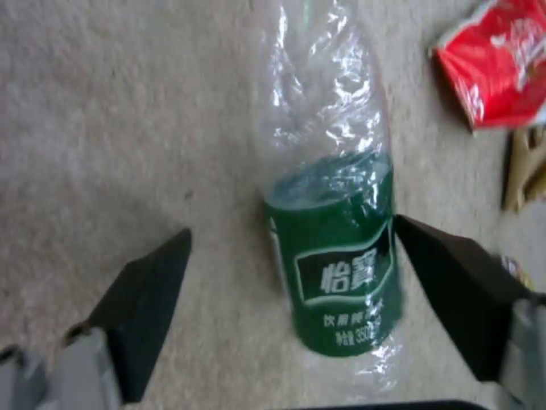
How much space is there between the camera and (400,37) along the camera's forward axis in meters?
0.213

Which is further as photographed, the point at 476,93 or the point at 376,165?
the point at 476,93

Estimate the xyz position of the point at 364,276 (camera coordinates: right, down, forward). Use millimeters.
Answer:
(43, 26, 131)

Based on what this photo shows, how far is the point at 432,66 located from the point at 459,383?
1.010 feet

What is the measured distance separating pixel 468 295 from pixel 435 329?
0.841 feet

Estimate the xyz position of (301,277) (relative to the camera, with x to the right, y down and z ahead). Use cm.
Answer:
(1.4, 2.8, 13.8)

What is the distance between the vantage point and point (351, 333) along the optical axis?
0.455 feet

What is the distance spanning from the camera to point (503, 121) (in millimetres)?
243

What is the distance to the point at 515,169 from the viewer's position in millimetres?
339

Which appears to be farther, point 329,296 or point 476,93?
point 476,93

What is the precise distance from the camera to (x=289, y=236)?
0.134 m

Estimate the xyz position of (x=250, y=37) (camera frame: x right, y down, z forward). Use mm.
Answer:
(-12, -66, 149)

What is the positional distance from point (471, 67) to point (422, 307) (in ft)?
0.562

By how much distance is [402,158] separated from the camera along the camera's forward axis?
22.9cm

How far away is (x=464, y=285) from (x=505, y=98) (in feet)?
0.744

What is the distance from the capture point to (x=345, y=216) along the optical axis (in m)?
0.123

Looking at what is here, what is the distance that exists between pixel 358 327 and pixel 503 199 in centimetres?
34.2

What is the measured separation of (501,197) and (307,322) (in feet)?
1.153

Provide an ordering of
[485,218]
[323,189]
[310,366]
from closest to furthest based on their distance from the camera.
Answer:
[323,189], [310,366], [485,218]

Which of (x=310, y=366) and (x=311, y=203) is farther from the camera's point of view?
(x=310, y=366)

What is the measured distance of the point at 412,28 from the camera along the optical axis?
0.727 feet

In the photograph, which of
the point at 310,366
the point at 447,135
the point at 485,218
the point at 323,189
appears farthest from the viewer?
the point at 485,218

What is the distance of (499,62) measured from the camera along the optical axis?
0.787 feet
